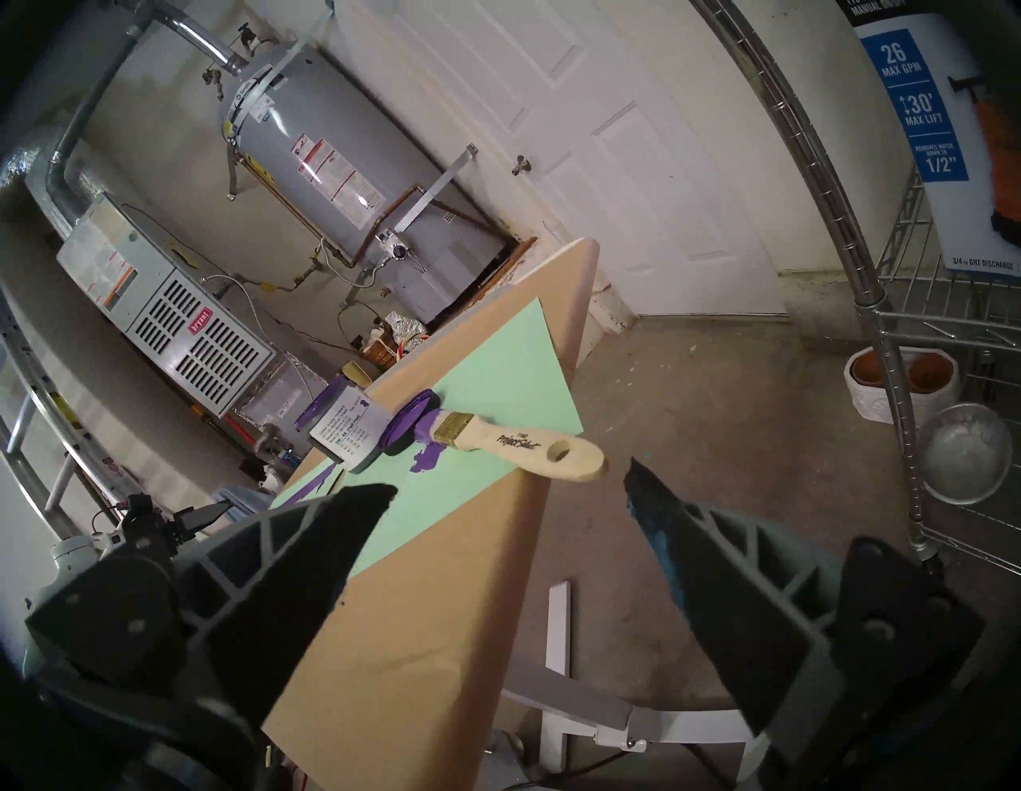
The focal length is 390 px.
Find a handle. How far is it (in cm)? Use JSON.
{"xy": [554, 454], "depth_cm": 16.0}
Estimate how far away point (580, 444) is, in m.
0.150
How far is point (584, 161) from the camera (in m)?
1.216
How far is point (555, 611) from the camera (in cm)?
96.0
